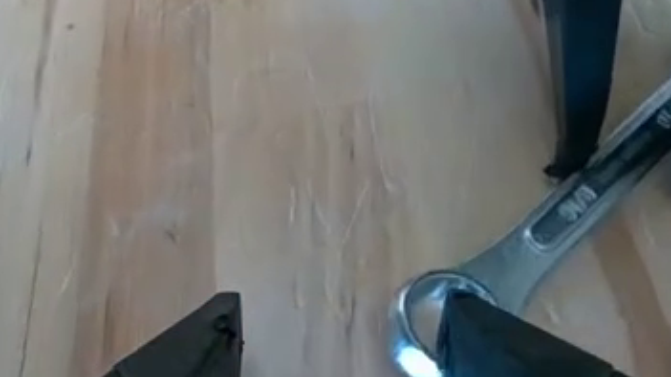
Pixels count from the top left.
[request] I'd like the distance from the camera to the silver open-ended wrench. No need to be exact. Say it as you would aloud.
[reply] twelve centimetres
[request] If I want the fingers aimed exactly at the silver open-ended wrench, how do I shift them without going forward? No need to be exact. Say it as you would aloud.
[reply] three centimetres right and zero centimetres up
